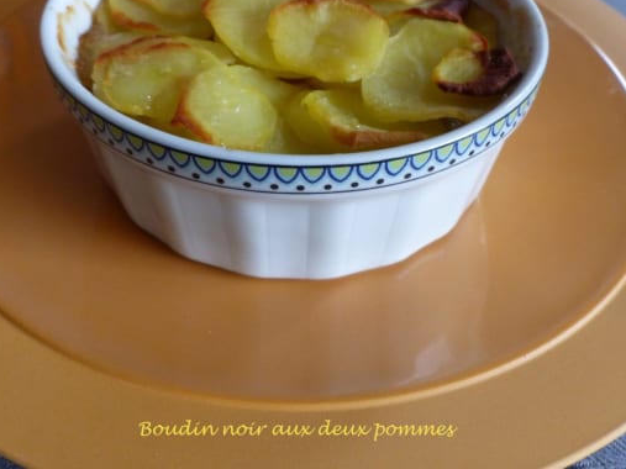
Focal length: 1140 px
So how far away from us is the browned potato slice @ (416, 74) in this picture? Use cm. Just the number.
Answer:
32.3
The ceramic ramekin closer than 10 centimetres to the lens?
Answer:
No.
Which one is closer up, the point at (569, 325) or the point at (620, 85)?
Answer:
point at (569, 325)
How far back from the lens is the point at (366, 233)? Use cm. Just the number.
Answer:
31.2
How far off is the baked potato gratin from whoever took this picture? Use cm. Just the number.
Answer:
32.1
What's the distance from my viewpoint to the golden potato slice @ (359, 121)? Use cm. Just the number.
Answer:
30.9
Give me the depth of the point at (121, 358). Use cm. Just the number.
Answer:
28.7
